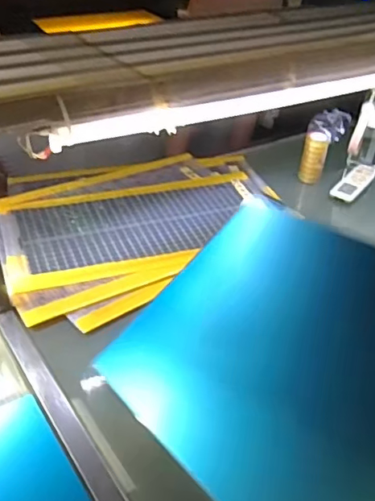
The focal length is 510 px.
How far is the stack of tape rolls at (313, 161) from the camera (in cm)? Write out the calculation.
Edge pixels: (319, 131), (308, 184)
True size: about 12.8 cm
Size in the image = sqrt((319 - 308)^2 + (184 - 131)^2) = 54 px
Distance from the camera = focal length * true size / size in the image = 510 * 12.8 / 54 = 120.9 cm
